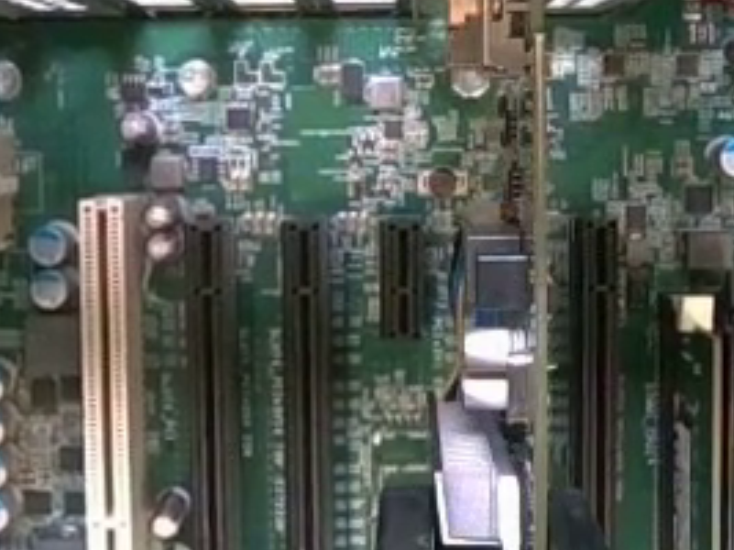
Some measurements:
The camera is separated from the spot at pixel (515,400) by 14.9 centimetres.
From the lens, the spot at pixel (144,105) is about 23.1 centimetres away.
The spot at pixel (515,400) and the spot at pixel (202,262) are 9.3 centimetres apart.
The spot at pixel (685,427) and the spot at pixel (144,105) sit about 13.6 centimetres from each other.
